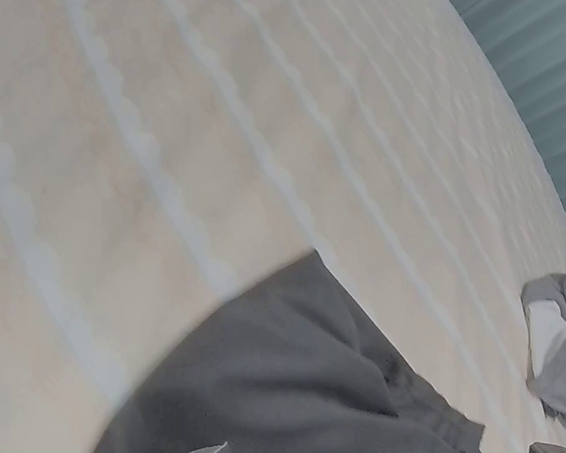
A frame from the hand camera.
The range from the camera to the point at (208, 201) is 7.8 in.
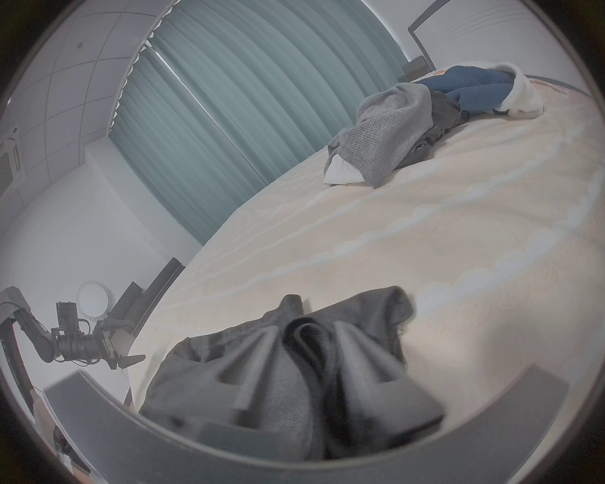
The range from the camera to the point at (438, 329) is 2.6 in.
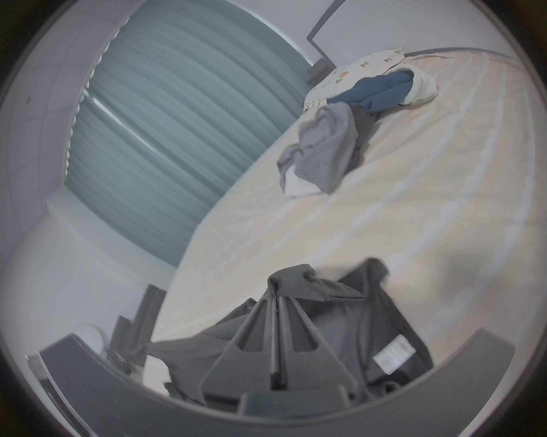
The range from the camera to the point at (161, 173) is 54.7 in.
